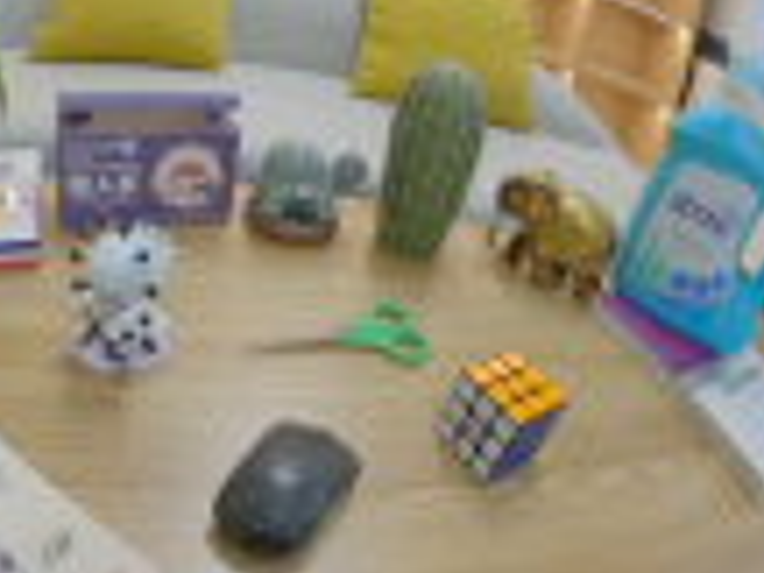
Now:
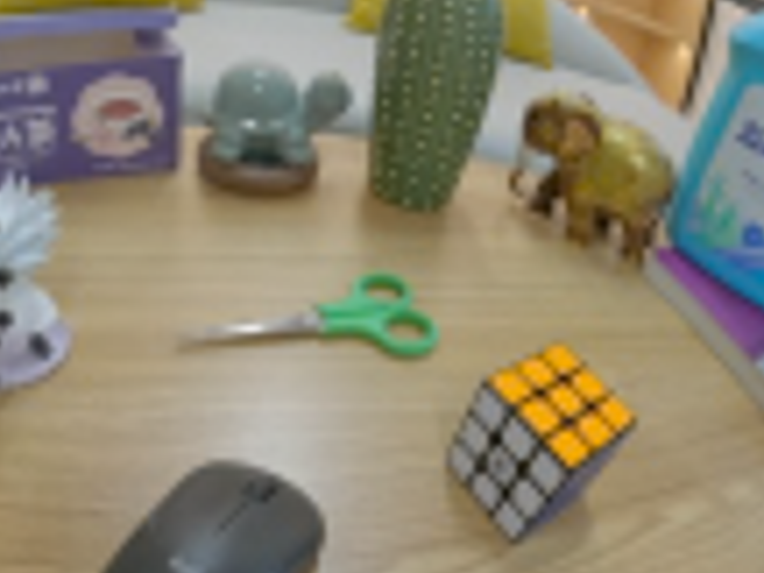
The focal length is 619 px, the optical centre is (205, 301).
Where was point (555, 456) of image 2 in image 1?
[510, 418]
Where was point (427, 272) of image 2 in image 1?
[420, 304]
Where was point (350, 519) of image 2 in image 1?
[371, 465]
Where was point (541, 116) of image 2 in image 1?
[512, 189]
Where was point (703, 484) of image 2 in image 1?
[628, 460]
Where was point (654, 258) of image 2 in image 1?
[600, 299]
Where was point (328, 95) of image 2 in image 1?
[349, 169]
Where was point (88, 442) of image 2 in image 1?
[191, 411]
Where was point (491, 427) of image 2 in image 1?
[467, 402]
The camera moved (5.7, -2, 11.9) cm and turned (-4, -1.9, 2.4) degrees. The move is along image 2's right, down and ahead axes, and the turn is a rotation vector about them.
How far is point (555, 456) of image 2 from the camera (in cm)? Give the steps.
Match in image 1: (510, 418)
Lens distortion: too large to triangulate
Depth ≈ 19.3 cm
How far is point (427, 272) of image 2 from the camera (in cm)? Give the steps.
Match in image 1: (420, 304)
Lens distortion: too large to triangulate
Depth ≈ 36.3 cm
